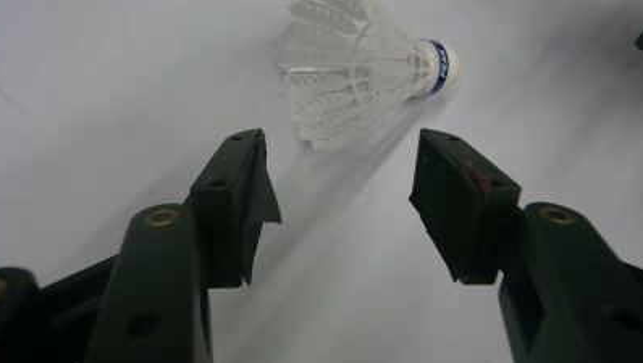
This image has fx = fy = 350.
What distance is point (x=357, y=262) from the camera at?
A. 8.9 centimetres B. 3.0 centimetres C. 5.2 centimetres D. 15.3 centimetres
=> D.
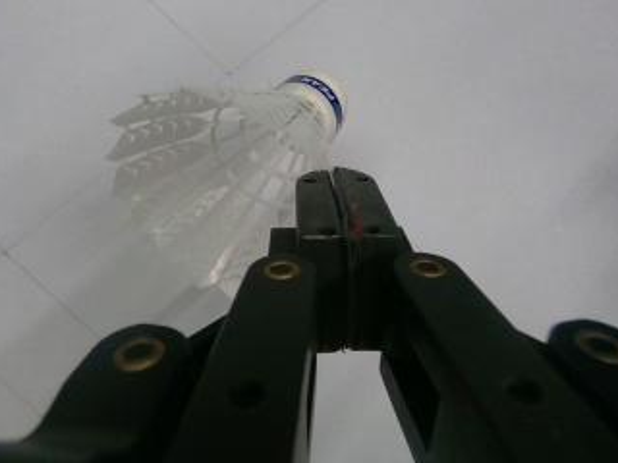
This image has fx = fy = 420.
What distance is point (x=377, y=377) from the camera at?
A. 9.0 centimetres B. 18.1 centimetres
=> B.
